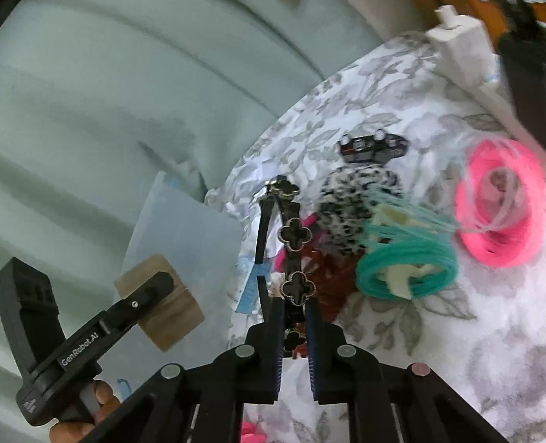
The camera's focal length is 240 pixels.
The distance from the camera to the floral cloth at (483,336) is 8.6 cm.
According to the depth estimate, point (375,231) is 12.9 cm from the camera.
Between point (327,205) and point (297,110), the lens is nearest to point (327,205).
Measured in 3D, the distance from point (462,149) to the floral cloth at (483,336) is 14.0 cm.
